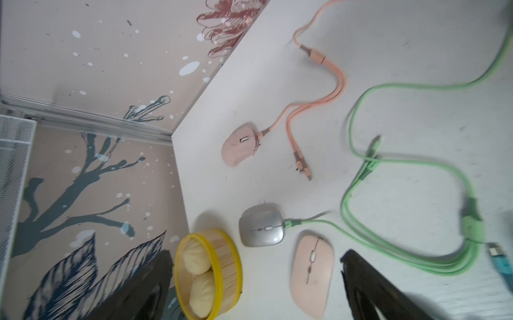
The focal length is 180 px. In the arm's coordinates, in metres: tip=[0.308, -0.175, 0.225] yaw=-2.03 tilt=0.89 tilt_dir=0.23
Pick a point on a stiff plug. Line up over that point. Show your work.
Stiff plug: pixel (291, 222)
Where the gripper would land: (347, 214)
Offset right in the picture: about -0.090 m
Offset up in the picture: about -0.019 m
Picture right, in the arm's axes = (cos(yaw), sin(yaw)) = (cos(-2.03), sin(-2.03)) = (-0.443, -0.896)
Picture up, in the arm's axes = (-sin(yaw), cos(yaw)) = (0.896, -0.443)
Move = offset right * picture right + offset up * picture up = -0.090 * (-0.443, -0.896) + (-0.019) * (0.896, -0.443) = (0.023, 0.089) m
Goal = tip + move = (0.308, -0.175) + (0.023, 0.089) = (0.331, -0.086) m
Length of the move = sqrt(0.023^2 + 0.089^2) = 0.092 m
Already lined up (within 0.02 m)? 0.092 >= 0.02, so no
